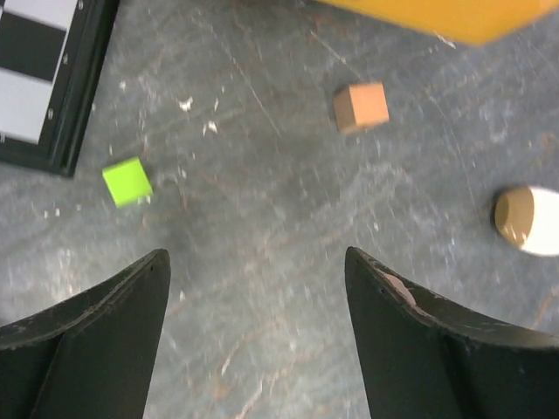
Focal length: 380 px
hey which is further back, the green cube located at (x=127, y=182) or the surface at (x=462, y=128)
surface at (x=462, y=128)

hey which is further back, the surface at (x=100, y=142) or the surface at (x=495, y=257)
surface at (x=495, y=257)

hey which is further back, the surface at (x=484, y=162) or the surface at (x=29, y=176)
surface at (x=484, y=162)

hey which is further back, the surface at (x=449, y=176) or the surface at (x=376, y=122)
surface at (x=449, y=176)

